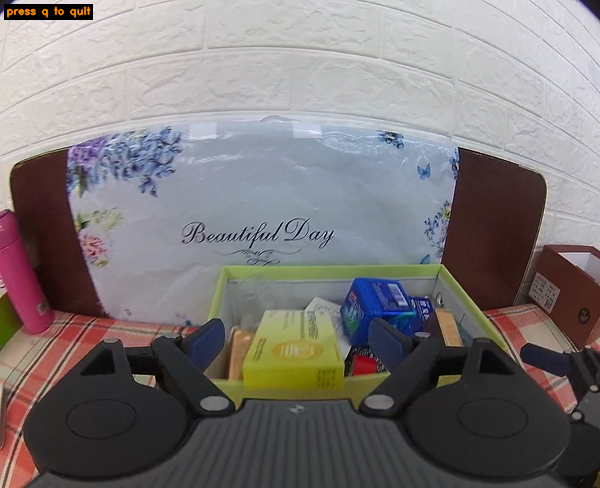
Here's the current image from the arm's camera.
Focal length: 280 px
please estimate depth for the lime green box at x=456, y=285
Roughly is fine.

0.29m.

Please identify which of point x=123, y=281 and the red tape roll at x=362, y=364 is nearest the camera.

The red tape roll at x=362, y=364.

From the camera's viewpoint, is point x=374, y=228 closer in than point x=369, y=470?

No.

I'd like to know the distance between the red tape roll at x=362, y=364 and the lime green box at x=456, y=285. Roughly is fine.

0.15m.

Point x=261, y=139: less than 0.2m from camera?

No.

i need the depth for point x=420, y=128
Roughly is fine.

0.29m.

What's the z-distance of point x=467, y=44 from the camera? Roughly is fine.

0.23m.

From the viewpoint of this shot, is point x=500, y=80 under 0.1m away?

No.

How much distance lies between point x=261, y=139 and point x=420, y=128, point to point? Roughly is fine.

0.19m.

